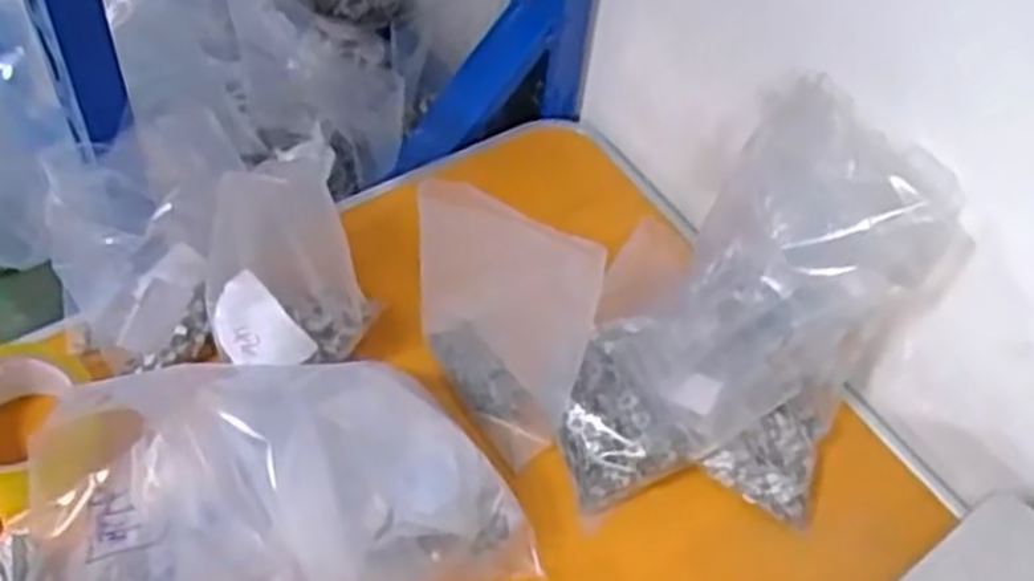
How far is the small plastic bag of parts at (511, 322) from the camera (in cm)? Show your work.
Opposite edges: (511, 206), (513, 466)
Actual size ≈ 17.0 cm
Size in the image = √((513 - 511)² + (466 - 206)²) = 260 px
Focal length ≈ 1050 px
Distance = focal length · actual size / size in the image = 1050 · 17.0 / 260 = 68.7 cm
